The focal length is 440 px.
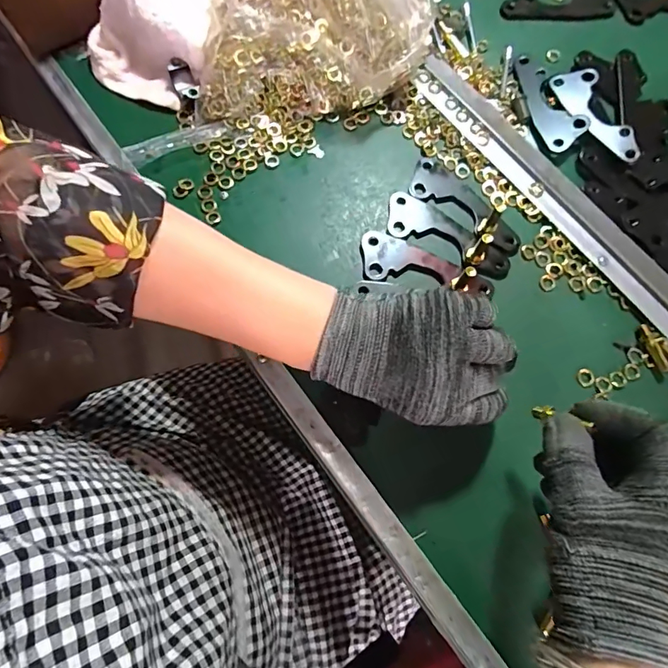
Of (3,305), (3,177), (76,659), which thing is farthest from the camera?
(3,305)

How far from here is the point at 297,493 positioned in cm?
47.5

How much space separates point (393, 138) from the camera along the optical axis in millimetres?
400

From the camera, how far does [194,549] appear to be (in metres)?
0.289

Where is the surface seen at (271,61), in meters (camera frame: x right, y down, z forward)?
(-0.054, -0.235, 0.385)

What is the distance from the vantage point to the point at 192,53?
1.249 ft

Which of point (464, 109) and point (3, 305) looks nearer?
point (3, 305)

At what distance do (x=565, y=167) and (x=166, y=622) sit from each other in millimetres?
449

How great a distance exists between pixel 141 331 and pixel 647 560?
1.107 metres

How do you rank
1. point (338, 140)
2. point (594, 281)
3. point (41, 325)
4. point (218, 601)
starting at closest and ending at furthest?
point (218, 601) → point (594, 281) → point (338, 140) → point (41, 325)

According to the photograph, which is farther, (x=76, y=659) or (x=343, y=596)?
(x=343, y=596)

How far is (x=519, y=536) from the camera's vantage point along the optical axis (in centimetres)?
30.0

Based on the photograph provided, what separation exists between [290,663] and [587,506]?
12.13 inches

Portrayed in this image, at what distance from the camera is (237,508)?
38.0cm

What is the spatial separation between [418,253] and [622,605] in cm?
25.8

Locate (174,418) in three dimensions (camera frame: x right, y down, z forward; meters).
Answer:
(-0.161, 0.086, 0.450)

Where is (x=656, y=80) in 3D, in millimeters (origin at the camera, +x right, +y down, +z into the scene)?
(302, -238, 415)

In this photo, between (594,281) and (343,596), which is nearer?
(594,281)

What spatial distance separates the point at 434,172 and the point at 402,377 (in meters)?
0.215

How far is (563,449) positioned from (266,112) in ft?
1.163

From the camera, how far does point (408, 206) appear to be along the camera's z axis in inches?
14.78

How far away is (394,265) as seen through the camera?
36.0 centimetres

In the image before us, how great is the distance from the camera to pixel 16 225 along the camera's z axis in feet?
0.695
